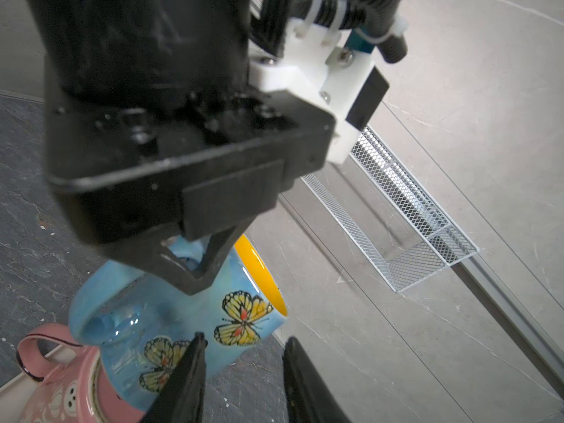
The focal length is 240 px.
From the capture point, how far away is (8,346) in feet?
0.658

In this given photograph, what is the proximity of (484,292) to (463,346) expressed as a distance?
0.122 m

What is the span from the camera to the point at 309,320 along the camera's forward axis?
0.589m

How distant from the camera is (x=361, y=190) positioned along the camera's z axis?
52.2 centimetres

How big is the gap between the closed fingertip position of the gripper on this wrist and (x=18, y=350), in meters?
0.240

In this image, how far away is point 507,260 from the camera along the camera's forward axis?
0.512m

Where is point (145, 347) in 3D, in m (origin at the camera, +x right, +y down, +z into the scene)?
(-0.078, 0.073, 0.126)

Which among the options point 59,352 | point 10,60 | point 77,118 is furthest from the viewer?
point 10,60

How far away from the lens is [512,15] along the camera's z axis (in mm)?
443

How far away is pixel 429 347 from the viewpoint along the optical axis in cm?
56.4

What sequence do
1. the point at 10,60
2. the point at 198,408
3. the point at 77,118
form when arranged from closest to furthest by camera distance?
1. the point at 77,118
2. the point at 198,408
3. the point at 10,60

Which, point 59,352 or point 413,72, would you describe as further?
point 413,72

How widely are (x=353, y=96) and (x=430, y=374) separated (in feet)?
2.187

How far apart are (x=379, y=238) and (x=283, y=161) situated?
1.724 feet

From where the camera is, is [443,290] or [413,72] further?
[443,290]

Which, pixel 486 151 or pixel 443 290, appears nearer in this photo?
pixel 486 151

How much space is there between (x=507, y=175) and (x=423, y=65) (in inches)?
9.33

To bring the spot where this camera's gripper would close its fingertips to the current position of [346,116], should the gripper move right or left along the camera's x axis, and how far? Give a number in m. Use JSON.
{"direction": "right", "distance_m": 0.043}

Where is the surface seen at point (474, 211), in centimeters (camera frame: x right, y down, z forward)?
(35.5, 0.0, 50.4)

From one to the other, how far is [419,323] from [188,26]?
65.1 centimetres

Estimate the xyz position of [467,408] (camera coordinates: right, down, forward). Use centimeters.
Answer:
(39.5, 39.7, 57.8)

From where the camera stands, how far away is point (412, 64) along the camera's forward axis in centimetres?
47.2

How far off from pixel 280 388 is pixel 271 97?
1.801 ft

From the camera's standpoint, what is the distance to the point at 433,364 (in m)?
0.569

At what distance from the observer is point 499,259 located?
0.513 m

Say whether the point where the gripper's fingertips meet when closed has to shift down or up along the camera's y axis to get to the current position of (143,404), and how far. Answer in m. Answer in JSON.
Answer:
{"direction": "down", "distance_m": 0.057}

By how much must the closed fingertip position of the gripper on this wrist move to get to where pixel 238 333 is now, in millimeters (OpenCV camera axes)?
(-14, 18, 47)
